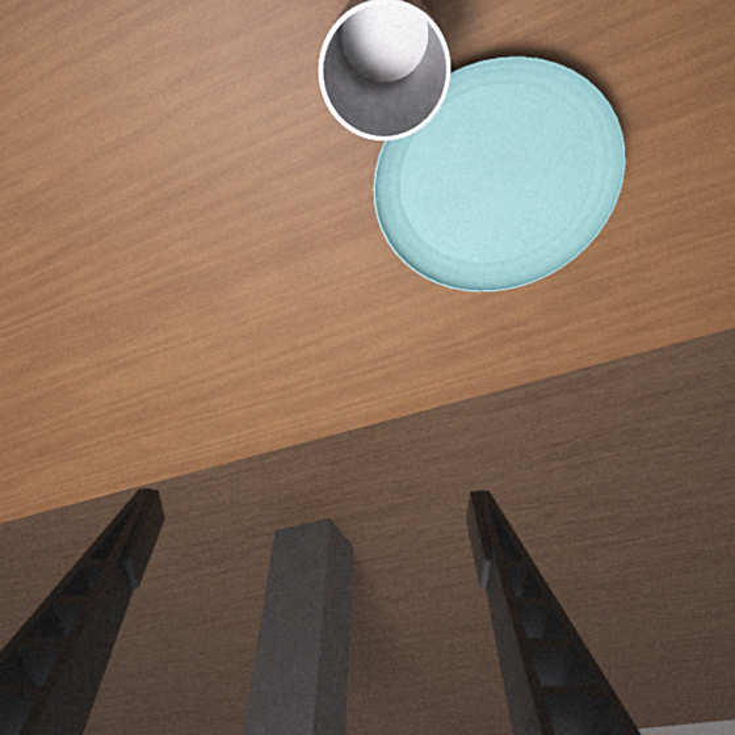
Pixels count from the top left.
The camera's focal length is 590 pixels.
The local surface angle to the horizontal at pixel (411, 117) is 86°.
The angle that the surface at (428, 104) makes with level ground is 86°.
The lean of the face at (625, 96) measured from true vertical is 90°.
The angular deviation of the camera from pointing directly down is 43°.
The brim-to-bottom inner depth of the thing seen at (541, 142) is 16 millimeters.
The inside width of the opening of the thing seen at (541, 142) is 211 millimeters.
